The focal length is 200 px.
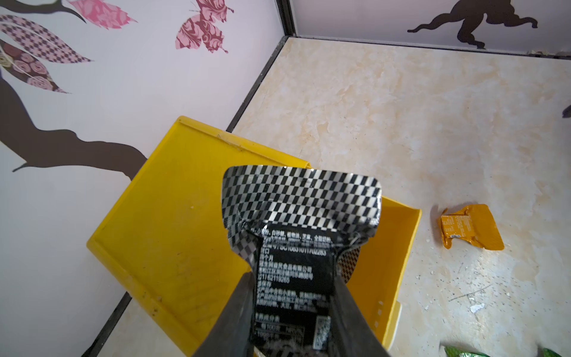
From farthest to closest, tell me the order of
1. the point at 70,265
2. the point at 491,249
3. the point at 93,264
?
1. the point at 93,264
2. the point at 70,265
3. the point at 491,249

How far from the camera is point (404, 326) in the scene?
0.31m

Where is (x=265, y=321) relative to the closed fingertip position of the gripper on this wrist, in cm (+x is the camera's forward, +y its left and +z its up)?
(-1.8, 0.9, -0.4)

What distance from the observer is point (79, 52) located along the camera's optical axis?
1.017 ft

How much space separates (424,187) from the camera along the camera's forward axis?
1.252 ft

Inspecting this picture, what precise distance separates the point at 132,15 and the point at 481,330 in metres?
0.73

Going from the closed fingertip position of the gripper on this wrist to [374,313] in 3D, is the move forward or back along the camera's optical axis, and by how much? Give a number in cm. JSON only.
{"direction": "forward", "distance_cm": 7.9}

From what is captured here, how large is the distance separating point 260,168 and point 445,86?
1.839 ft

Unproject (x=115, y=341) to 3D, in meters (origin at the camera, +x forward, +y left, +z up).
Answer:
(0.395, 0.340, -0.317)

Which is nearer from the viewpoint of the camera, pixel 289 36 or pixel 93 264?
pixel 93 264

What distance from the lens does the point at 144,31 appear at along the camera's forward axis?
37.2 cm

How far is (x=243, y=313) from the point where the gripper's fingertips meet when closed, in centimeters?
3.3

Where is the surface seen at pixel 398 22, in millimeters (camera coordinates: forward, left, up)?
(571, -315, 397)

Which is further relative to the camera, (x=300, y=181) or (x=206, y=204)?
(x=206, y=204)

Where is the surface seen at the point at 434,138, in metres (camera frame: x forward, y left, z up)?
(0.416, -0.306, 0.063)

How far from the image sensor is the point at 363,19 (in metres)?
0.60

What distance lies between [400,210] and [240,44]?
1.922ft

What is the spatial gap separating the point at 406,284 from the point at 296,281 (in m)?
0.34

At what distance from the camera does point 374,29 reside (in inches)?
24.16

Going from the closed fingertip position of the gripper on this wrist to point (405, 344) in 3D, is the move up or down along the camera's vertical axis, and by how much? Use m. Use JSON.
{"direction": "down", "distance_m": 0.193}

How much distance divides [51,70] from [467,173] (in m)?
0.70

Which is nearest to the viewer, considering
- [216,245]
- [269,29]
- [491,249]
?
[216,245]

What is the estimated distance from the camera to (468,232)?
1.055 feet

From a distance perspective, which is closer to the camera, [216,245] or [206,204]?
[216,245]

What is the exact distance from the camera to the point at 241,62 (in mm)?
586

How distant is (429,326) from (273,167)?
378 millimetres

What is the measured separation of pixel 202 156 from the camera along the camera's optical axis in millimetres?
245
